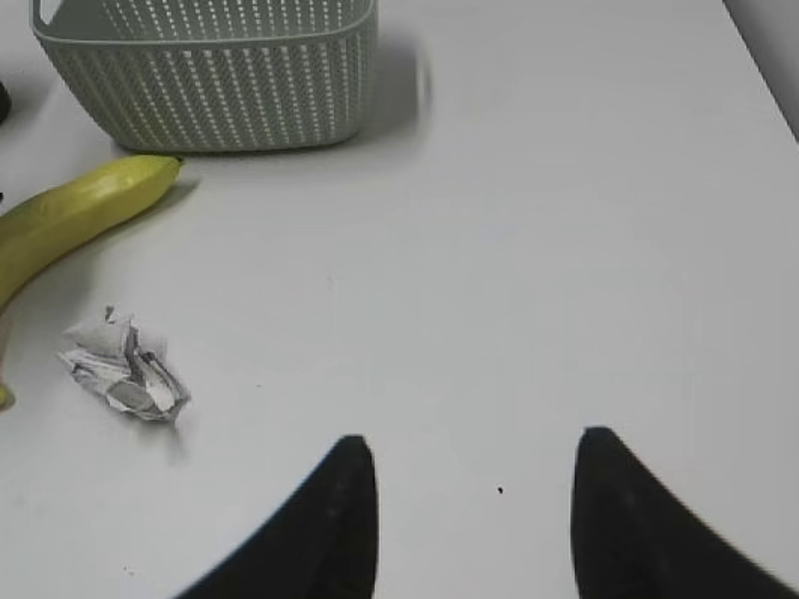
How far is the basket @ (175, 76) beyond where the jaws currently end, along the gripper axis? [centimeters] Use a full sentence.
Along the tool axis, the basket @ (175, 76) sits beyond the tool tip by 37.4 centimeters.
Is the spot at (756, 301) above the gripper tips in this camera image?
Yes.
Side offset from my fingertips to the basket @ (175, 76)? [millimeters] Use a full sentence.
The left-right offset of the basket @ (175, 76) with respect to the end effector is 174 millimeters left.
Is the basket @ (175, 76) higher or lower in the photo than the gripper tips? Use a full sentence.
The basket @ (175, 76) is higher in the photo.
